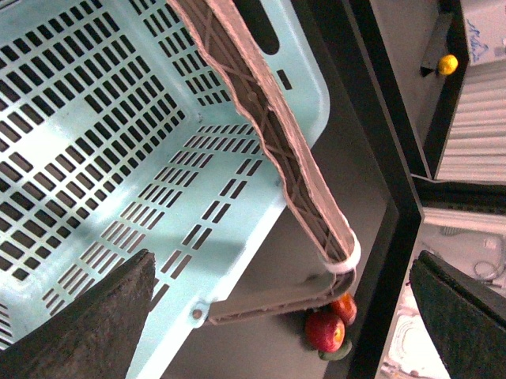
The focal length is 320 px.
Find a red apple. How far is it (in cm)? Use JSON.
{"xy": [324, 330], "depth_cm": 66.9}
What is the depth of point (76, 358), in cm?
6.3
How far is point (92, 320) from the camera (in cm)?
6.9
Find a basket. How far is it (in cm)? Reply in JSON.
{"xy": [119, 118], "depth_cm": 38.1}
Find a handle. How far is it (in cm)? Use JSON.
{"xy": [277, 151], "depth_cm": 13.1}
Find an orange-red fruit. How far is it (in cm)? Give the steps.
Pixel: (345, 306)
Edge pixels: (338, 315), (355, 304)
Size in pixels = sqrt((355 - 338)**2 + (315 - 304)**2) = 20 px
True size ~ 4.7 cm
Depth = focal length * true size / size in pixels = 320 * 4.7 / 20 = 75.2 cm
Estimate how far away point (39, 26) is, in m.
0.319
